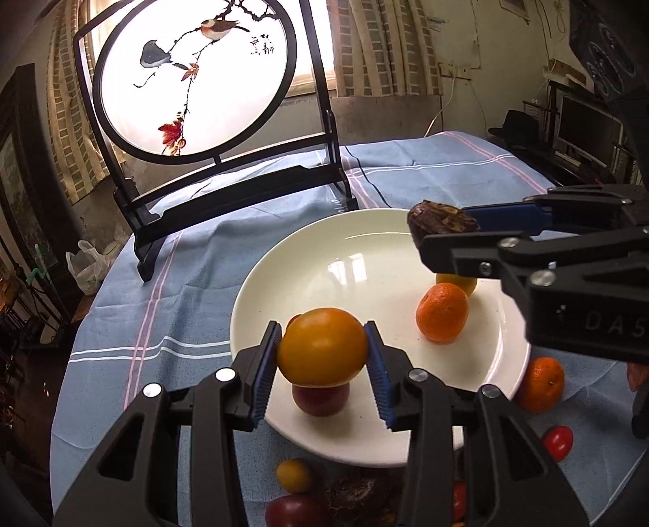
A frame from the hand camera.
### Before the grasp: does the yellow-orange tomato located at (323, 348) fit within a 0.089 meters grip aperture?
yes

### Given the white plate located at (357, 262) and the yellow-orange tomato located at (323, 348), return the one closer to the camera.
I'd say the yellow-orange tomato.

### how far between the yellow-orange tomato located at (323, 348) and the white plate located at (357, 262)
~0.177 meters

